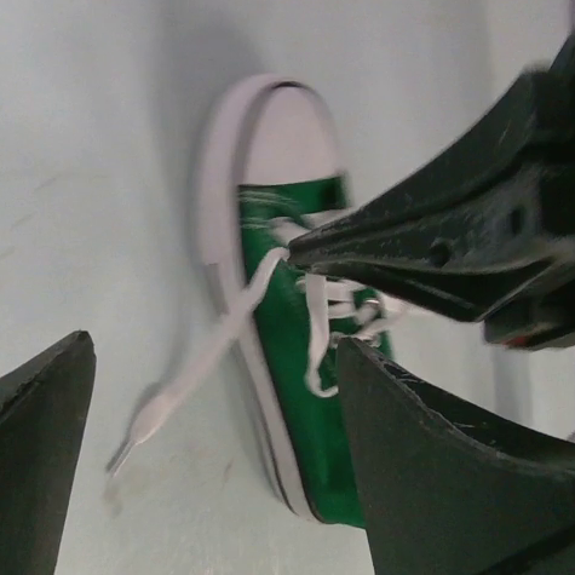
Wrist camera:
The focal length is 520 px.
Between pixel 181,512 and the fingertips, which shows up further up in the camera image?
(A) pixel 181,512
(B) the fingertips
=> B
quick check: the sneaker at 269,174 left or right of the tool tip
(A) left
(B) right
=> B
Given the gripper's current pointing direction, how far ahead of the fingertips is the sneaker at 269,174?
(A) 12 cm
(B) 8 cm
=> A
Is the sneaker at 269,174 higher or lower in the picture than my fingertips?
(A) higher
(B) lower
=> A
